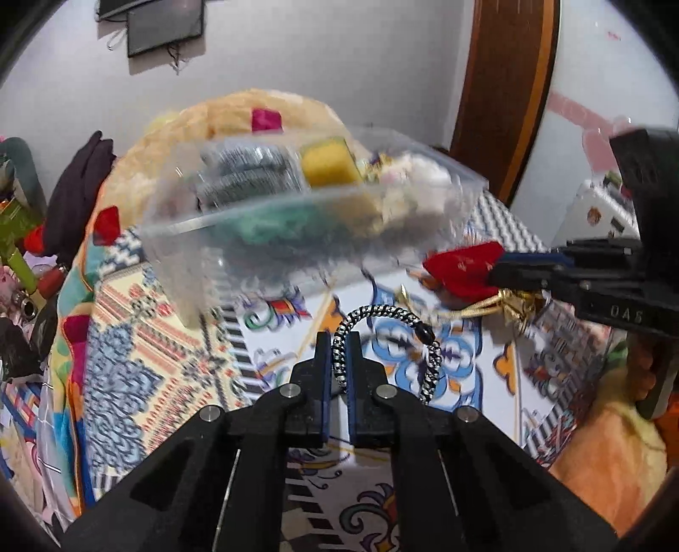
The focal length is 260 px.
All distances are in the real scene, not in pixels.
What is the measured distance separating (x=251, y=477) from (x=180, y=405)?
103mm

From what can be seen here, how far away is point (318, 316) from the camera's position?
6.75 inches

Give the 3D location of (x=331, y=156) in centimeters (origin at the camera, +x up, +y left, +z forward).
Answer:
(7.5, 0.6, 15.5)

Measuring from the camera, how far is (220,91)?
1034 mm

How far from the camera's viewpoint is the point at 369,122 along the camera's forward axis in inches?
63.64

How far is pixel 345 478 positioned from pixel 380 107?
1.96 m

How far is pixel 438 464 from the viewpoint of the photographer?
0.05m

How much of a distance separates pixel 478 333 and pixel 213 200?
0.21 m

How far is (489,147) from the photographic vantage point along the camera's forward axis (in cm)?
162.8

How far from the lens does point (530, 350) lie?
15.8cm

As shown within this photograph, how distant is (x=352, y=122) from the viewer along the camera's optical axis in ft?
5.12

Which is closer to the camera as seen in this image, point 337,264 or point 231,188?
point 231,188

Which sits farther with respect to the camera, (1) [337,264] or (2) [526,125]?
(2) [526,125]

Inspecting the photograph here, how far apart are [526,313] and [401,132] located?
204.0 centimetres

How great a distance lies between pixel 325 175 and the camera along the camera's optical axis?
158mm

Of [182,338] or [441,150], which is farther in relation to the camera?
[441,150]

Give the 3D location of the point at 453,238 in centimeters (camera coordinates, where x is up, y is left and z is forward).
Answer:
(3.4, -10.9, 23.3)
